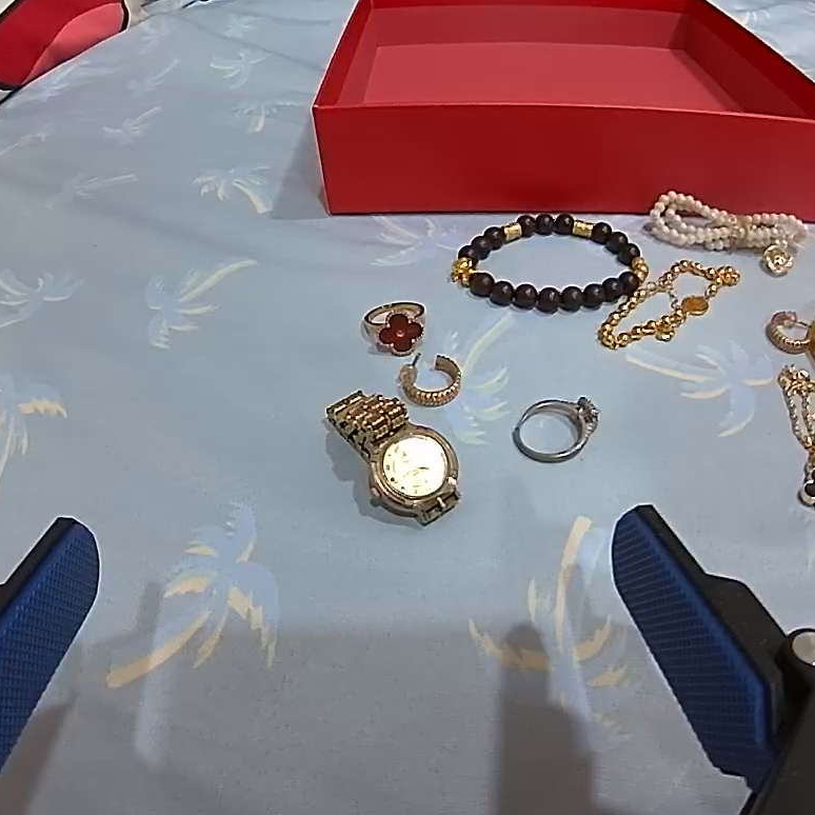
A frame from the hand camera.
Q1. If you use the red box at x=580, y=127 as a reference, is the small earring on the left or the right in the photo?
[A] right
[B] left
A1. B

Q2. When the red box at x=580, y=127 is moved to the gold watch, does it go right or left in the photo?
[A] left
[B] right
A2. A

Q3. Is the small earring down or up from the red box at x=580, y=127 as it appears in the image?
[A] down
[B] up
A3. A

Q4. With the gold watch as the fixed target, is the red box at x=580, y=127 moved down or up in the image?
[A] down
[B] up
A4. A

